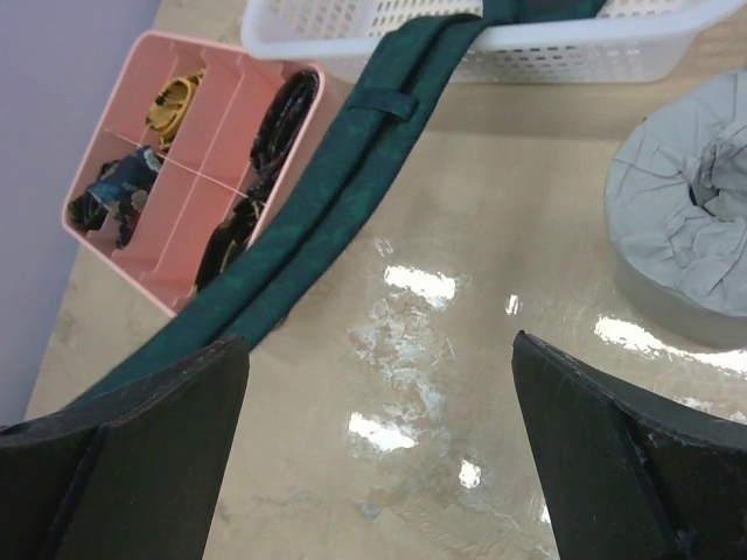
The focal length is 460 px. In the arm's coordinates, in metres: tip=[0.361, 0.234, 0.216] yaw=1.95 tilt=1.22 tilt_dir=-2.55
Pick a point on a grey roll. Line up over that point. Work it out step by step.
Grey roll: pixel (689, 233)
Where the gripper would land: (526, 382)
Gap right in the picture ≈ 0.097 m
Gap up in the picture ≈ 0.046 m
Picture right, in the arm's axes = (cos(yaw), sin(yaw)) = (cos(1.95), sin(1.95)) = (-0.370, 0.929)
Picture up, in the arm's axes = (-sin(yaw), cos(yaw)) = (-0.929, -0.370)
Move = gap right × picture right + gap up × picture up = 0.097 × (-0.370, 0.929) + 0.046 × (-0.929, -0.370) = (-0.079, 0.073) m
Goal = tip + move = (0.361, 0.234) + (-0.079, 0.073) = (0.282, 0.307) m
Distance to move = √((-0.079)² + 0.073²) = 0.108 m
Lined up before the move (within 0.02 m)? 0.108 ≥ 0.02, so no
